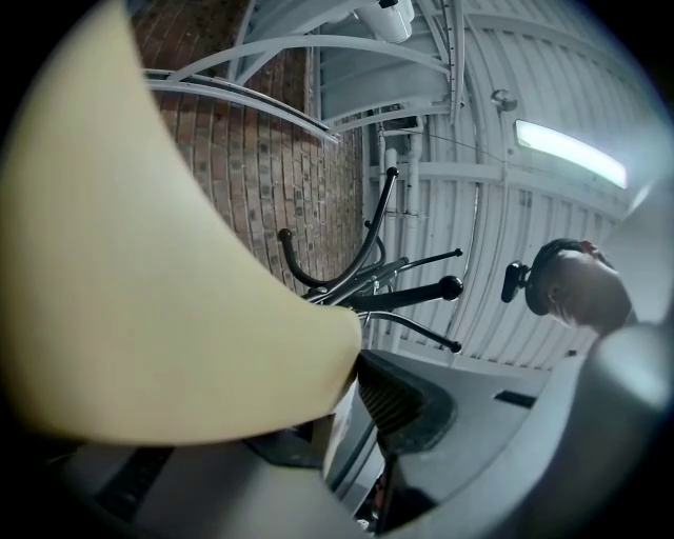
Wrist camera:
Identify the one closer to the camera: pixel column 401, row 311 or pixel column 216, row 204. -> pixel column 216, row 204
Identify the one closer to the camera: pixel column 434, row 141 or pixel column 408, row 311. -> pixel column 434, row 141
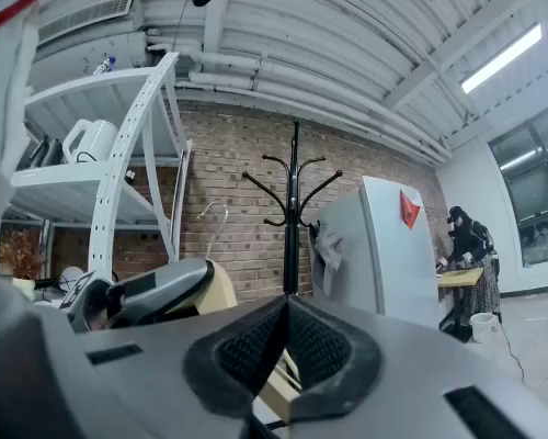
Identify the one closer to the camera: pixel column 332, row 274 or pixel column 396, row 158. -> pixel column 332, row 274
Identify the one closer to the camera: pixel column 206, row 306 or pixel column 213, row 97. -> pixel column 206, row 306
